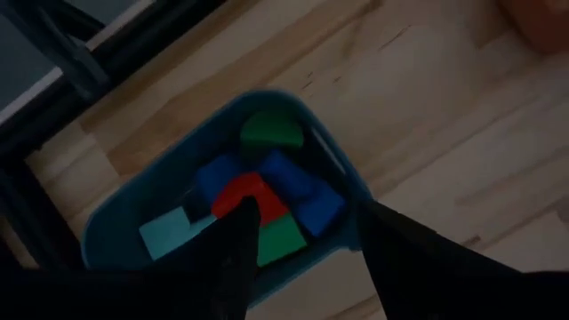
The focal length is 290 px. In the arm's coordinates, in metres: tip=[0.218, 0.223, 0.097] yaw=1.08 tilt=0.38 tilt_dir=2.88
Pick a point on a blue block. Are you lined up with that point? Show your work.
Blue block: at (316, 212)
Where the gripper would land: (313, 196)
Offset right in the picture ≈ 0.002 m
Offset up in the picture ≈ -0.010 m
Picture right, in the arm's axes = (cos(yaw), sin(yaw)) = (cos(1.08), sin(1.08)) = (0.471, 0.882)
Picture up, in the arm's axes = (-sin(yaw), cos(yaw)) = (-0.882, 0.471)
Move = offset right × picture right + offset up × picture up = 0.002 × (0.471, 0.882) + (-0.010) × (-0.882, 0.471) = (0.010, -0.003) m
Target = tip + move = (0.218, 0.223) + (0.010, -0.003) = (0.228, 0.220) m
Distance to move = √(0.010² + (-0.003)²) = 0.010 m
Lined up (within 0.02 m)? 0.010 < 0.02, so yes
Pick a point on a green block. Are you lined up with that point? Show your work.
Green block: at (281, 240)
Where the gripper would land: (313, 196)
Offset right in the picture ≈ -0.021 m
Offset up in the picture ≈ -0.029 m
Picture right, in the arm's axes = (cos(yaw), sin(yaw)) = (cos(1.08), sin(1.08)) = (0.471, 0.882)
Picture up, in the arm's axes = (-sin(yaw), cos(yaw)) = (-0.882, 0.471)
Move = offset right × picture right + offset up × picture up = -0.021 × (0.471, 0.882) + (-0.029) × (-0.882, 0.471) = (0.016, -0.032) m
Target = tip + move = (0.218, 0.223) + (0.016, -0.032) = (0.234, 0.191) m
Distance to move = √(0.016² + (-0.032)²) = 0.036 m
Lined up (within 0.02 m)? 0.036 ≥ 0.02, so no
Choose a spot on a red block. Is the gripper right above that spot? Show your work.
Red block: at (247, 185)
Where the gripper would land: (313, 196)
Offset right in the picture ≈ -0.039 m
Offset up in the picture ≈ 0.007 m
Picture right, in the arm's axes = (cos(yaw), sin(yaw)) = (cos(1.08), sin(1.08)) = (0.471, 0.882)
Picture up, in the arm's axes = (-sin(yaw), cos(yaw)) = (-0.882, 0.471)
Move = offset right × picture right + offset up × picture up = -0.039 × (0.471, 0.882) + 0.007 × (-0.882, 0.471) = (-0.025, -0.031) m
Target = tip + move = (0.218, 0.223) + (-0.025, -0.031) = (0.193, 0.192) m
Distance to move = √((-0.025)² + (-0.031)²) = 0.040 m
Lined up (within 0.02 m)? 0.040 ≥ 0.02, so no
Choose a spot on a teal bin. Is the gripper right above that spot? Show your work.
Teal bin: at (113, 249)
Where the gripper would land: (313, 196)
Offset right in the picture ≈ -0.125 m
Offset up in the picture ≈ -0.034 m
Picture right, in the arm's axes = (cos(yaw), sin(yaw)) = (cos(1.08), sin(1.08)) = (0.471, 0.882)
Picture up, in the arm's axes = (-sin(yaw), cos(yaw)) = (-0.882, 0.471)
Move = offset right × picture right + offset up × picture up = -0.125 × (0.471, 0.882) + (-0.034) × (-0.882, 0.471) = (-0.029, -0.126) m
Target = tip + move = (0.218, 0.223) + (-0.029, -0.126) = (0.189, 0.097) m
Distance to move = √((-0.029)² + (-0.126)²) = 0.129 m
Lined up (within 0.02 m)? 0.129 ≥ 0.02, so no
